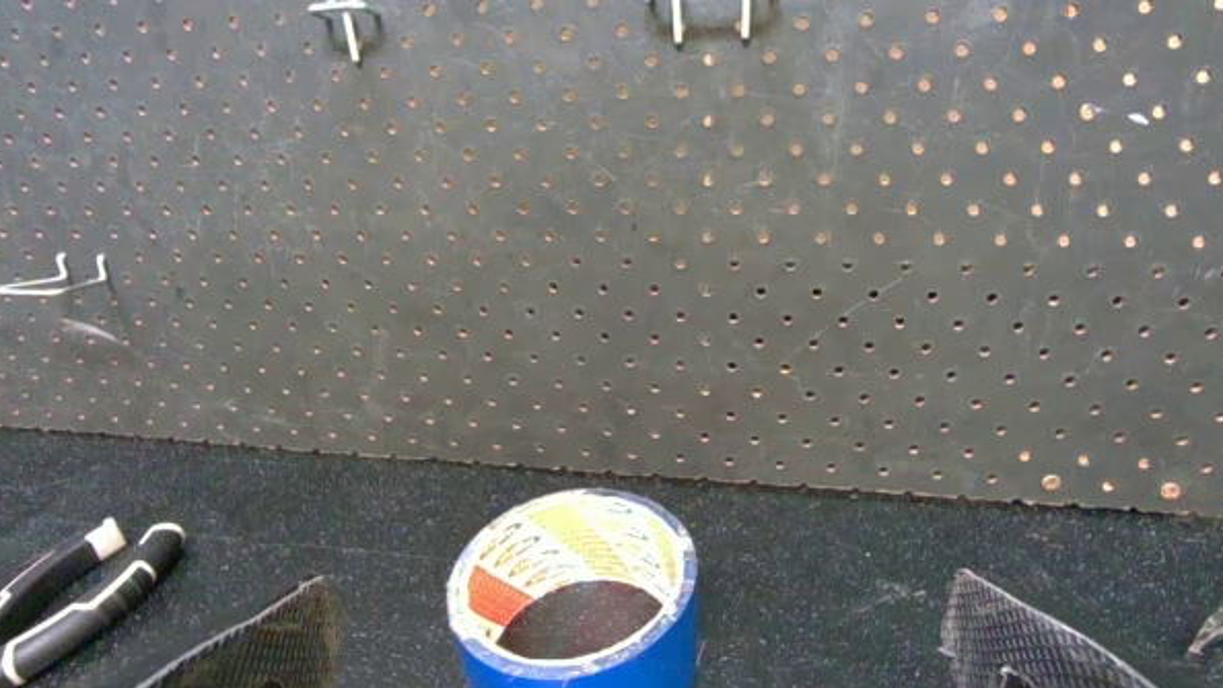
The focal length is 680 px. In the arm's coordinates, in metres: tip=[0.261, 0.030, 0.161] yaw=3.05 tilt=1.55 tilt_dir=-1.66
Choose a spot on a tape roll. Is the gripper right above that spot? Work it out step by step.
Tape roll: pixel (577, 680)
Where the gripper would land: below the image
Error right in the image ≈ -0.026 m
Error up in the image ≈ 0.064 m
Image right, in the arm's axes = (cos(yaw), sin(yaw)) = (cos(3.05), sin(3.05)) = (-0.996, 0.091)
Image up, in the arm's axes = (-sin(yaw), cos(yaw)) = (-0.091, -0.996)
Move = error right × image right + error up × image up = -0.026 × (-0.996, 0.091) + 0.064 × (-0.091, -0.996) = (0.020, -0.066) m
Target = tip + move = (0.261, 0.030) + (0.020, -0.066) = (0.281, -0.036) m
Length of the move = √(0.020² + (-0.066)²) = 0.069 m
Lined up (within 0.02 m)? 0.069 ≥ 0.02, so no
